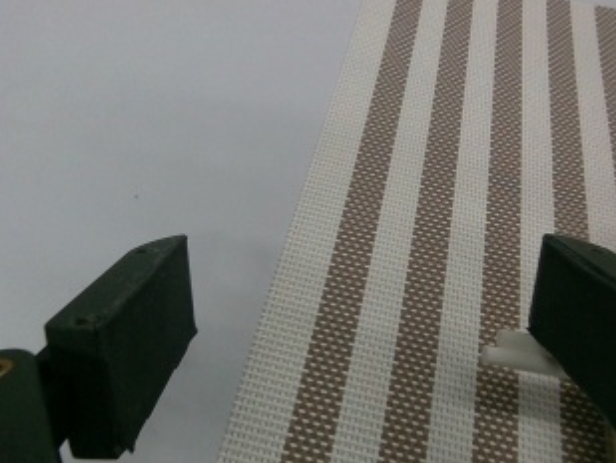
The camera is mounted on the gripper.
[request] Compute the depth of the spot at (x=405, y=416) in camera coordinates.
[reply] ~11 cm
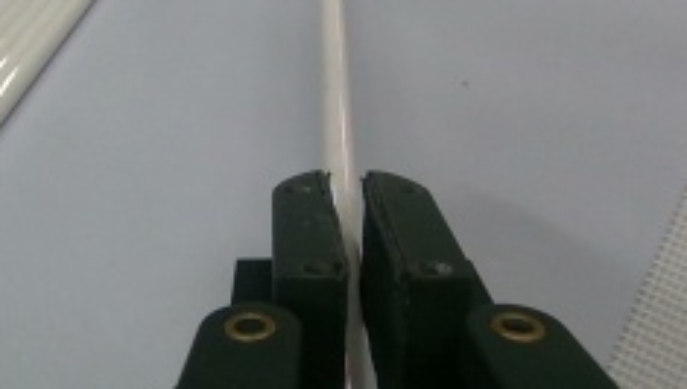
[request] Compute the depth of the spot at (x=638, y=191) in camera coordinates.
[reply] ~13 cm
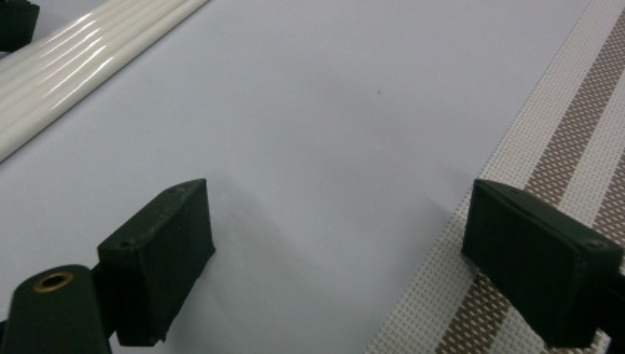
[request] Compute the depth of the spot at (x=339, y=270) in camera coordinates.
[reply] ~10 cm
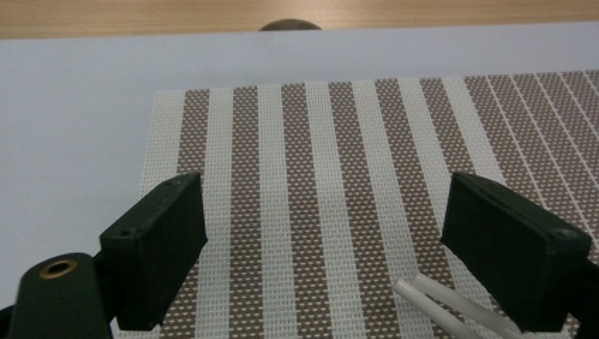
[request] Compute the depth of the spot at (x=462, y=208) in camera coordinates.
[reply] ~8 cm
